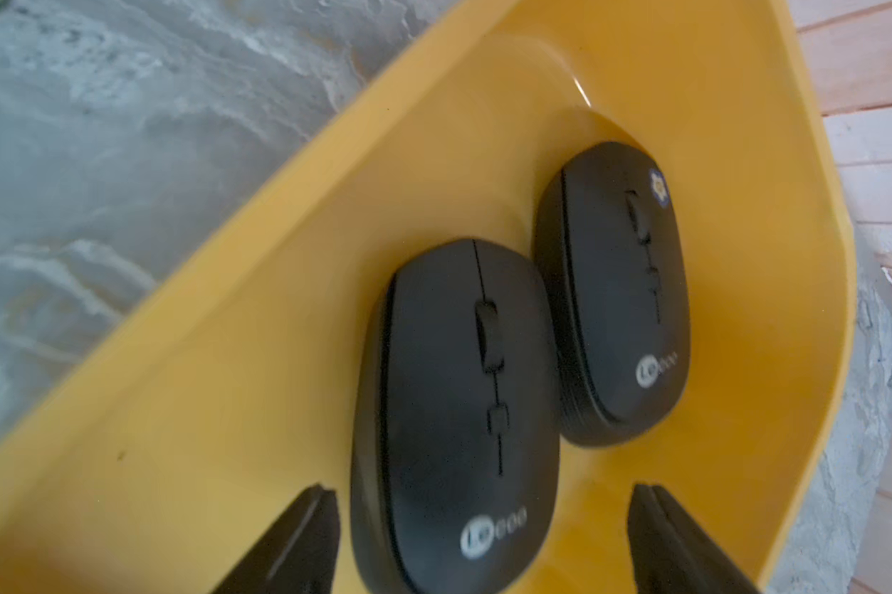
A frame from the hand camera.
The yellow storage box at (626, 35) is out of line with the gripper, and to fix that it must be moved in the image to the left.
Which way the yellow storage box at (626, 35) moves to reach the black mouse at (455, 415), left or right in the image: left.
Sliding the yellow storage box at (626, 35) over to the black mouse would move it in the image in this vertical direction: down.
